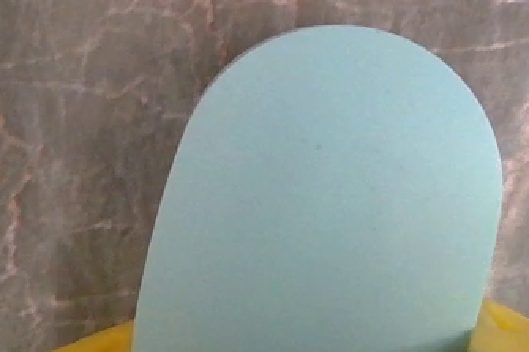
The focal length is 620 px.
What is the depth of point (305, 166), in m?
0.070
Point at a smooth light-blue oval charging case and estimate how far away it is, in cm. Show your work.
Pixel: (316, 273)
Opposite edges: (155, 227), (482, 299)
Size in pixels = √((482 − 155)² + (299 − 227)²) = 335 px
Real size ≈ 3.9 cm
Distance = focal length × real size / size in pixels = 620 × 3.9 / 335 = 7.2 cm
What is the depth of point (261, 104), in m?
0.070
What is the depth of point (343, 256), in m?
0.069
